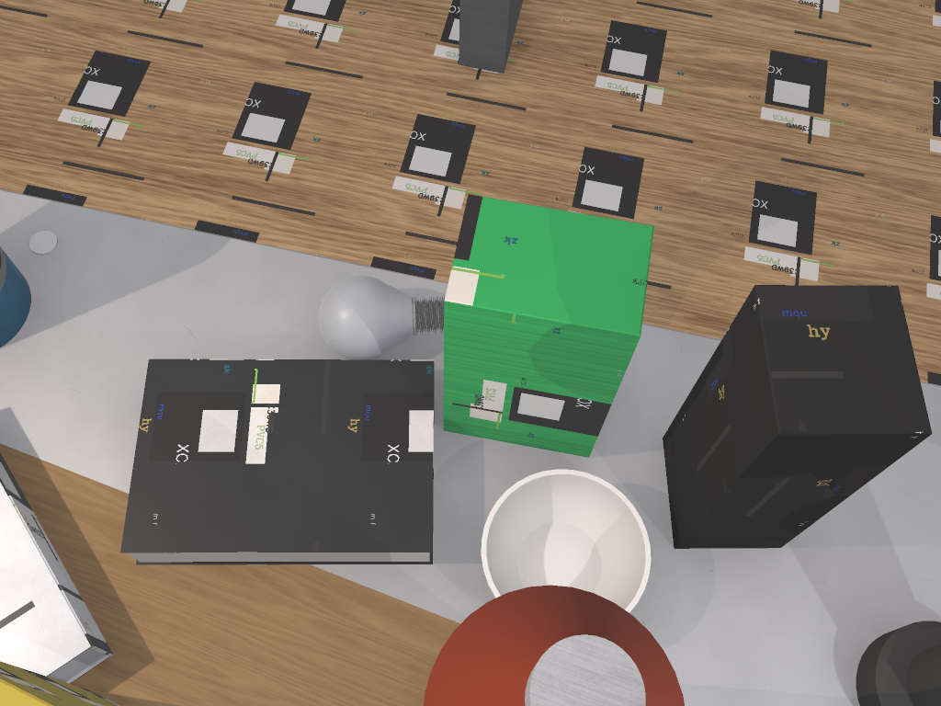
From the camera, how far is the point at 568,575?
0.568m

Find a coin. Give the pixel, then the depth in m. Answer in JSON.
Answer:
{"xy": [43, 243], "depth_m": 0.656}

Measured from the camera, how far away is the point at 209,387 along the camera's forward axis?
1.911 feet

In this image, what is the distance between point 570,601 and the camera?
32.0cm

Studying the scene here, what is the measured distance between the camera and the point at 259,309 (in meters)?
0.641

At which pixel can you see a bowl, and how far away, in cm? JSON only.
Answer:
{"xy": [567, 538], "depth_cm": 57.7}

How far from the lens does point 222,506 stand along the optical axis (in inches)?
21.72

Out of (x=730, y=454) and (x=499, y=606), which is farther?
(x=730, y=454)

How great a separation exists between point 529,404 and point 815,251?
3.430ft

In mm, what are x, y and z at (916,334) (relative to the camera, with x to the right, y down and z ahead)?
(647, -27, 1395)

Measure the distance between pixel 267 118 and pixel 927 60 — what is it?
43.27 inches

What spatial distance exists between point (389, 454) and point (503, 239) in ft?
0.545

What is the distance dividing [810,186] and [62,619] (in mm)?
1300

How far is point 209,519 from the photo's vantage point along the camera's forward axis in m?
0.548

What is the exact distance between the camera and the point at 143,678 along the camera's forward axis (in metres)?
0.541

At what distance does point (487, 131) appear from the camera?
1.528 m

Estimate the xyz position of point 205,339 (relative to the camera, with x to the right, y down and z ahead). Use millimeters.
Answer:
(-174, -9, 631)

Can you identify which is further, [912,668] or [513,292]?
[912,668]

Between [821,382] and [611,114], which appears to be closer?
[821,382]
